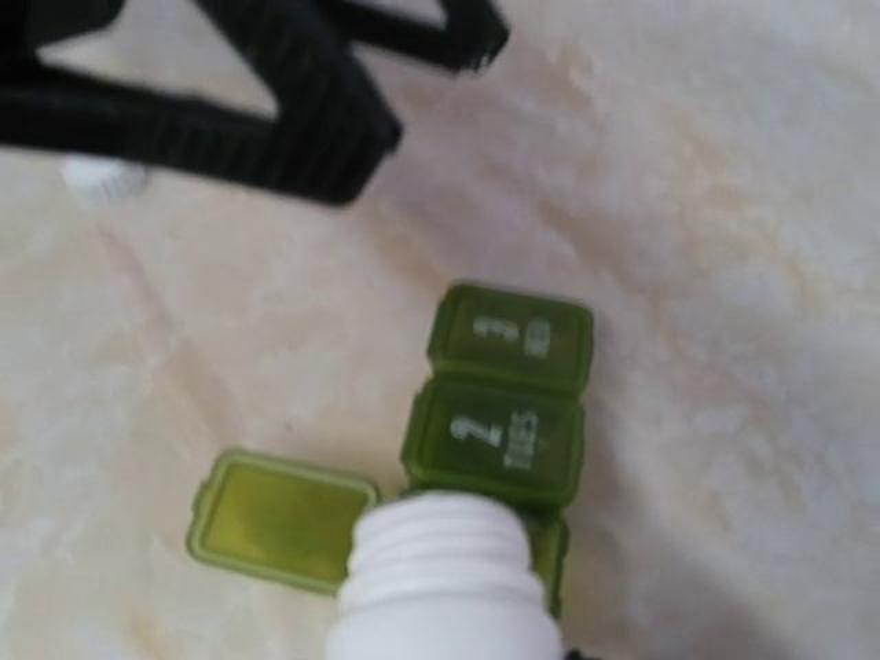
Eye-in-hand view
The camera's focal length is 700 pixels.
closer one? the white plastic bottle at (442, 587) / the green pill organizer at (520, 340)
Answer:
The white plastic bottle
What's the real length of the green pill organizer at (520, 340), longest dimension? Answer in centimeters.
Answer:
~4 centimeters
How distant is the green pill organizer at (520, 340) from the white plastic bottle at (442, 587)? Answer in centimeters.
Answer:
~10 centimeters
